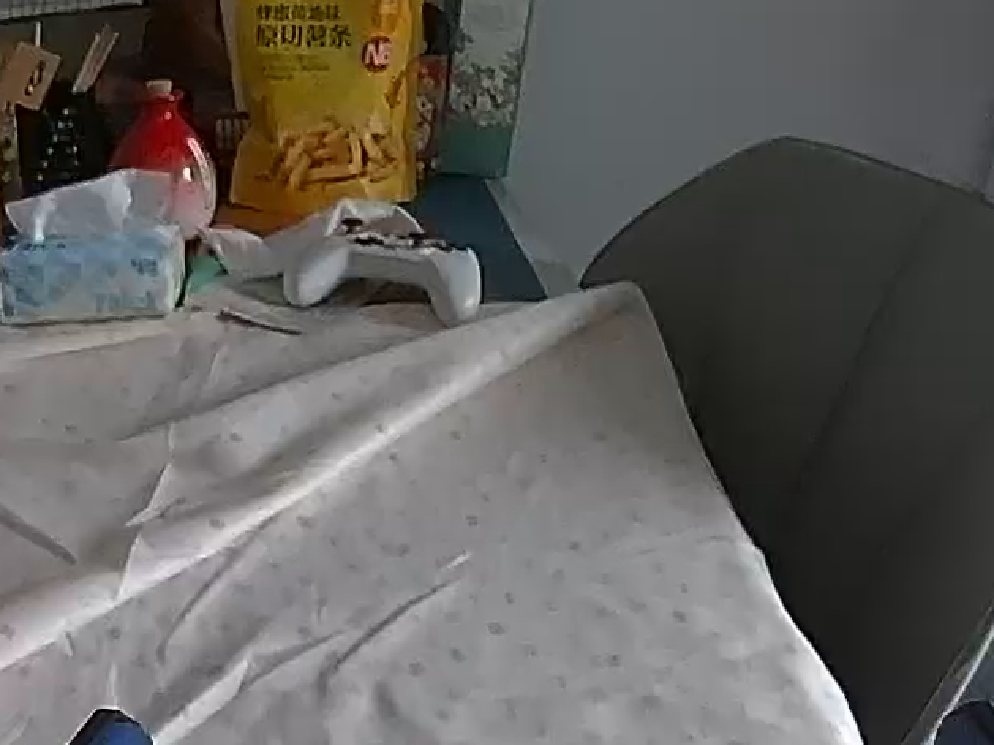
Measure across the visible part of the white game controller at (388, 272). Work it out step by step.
Real span ≈ 14.6 cm
Edges: (295, 262), (481, 283)
Span in the image = √((481 - 295)² + (283 - 262)²) = 187 px
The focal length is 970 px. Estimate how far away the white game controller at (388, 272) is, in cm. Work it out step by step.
Depth = focal length · real span / span in the image = 970 · 14.6 / 187 = 75.7 cm
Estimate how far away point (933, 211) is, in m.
0.71
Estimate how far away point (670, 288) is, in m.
0.81
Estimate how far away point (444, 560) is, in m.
0.49
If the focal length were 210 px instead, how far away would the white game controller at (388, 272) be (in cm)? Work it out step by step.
Depth = focal length · real span / span in the image = 210 · 14.6 / 187 = 16.4 cm
